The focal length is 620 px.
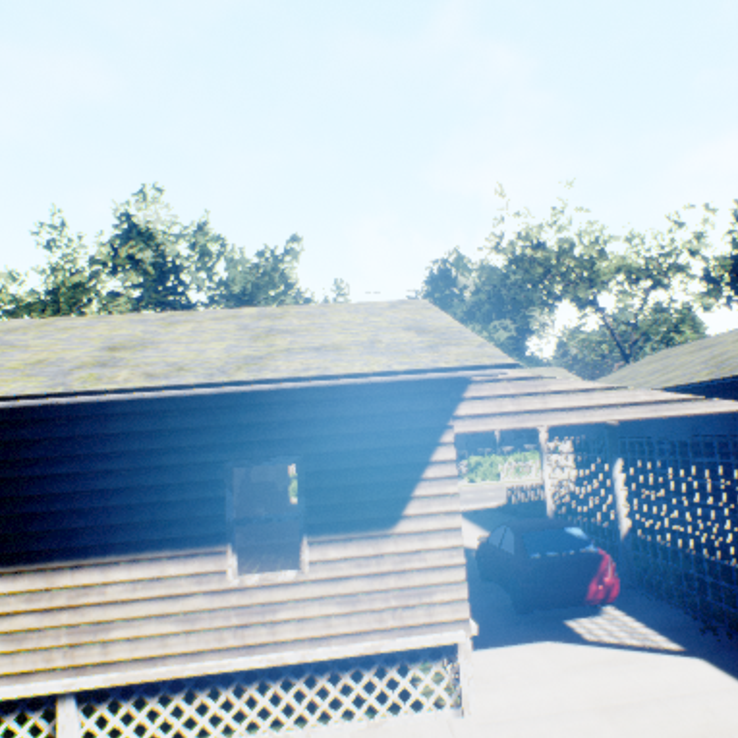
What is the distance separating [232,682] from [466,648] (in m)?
3.07

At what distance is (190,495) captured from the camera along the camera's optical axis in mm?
8344

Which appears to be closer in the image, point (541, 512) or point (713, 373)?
point (713, 373)

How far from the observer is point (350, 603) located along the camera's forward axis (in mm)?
8284

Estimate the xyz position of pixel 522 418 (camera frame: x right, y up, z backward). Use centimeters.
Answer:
(221, -71, -869)

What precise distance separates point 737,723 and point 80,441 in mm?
8859

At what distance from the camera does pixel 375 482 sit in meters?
8.49

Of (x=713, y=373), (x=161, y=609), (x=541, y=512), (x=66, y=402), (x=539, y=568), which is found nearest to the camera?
(x=66, y=402)

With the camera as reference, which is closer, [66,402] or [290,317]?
[66,402]

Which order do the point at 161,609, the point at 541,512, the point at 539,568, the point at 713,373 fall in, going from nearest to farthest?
the point at 161,609 → the point at 539,568 → the point at 713,373 → the point at 541,512

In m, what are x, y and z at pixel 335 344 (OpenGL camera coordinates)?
(-0.46, 0.35, -9.12)

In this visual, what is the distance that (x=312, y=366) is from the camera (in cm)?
779

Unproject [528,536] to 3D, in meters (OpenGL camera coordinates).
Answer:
(3.35, -3.48, -12.72)

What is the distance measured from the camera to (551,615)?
12.1m

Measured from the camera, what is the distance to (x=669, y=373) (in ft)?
59.8

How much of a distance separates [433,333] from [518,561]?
5.49 m

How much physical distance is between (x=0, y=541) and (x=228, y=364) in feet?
11.7

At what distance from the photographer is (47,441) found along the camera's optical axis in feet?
27.4

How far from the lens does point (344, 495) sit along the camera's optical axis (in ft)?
27.7

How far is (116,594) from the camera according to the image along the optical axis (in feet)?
26.8

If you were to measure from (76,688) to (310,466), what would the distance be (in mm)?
3806

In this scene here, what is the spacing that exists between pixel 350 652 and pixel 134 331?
6660mm
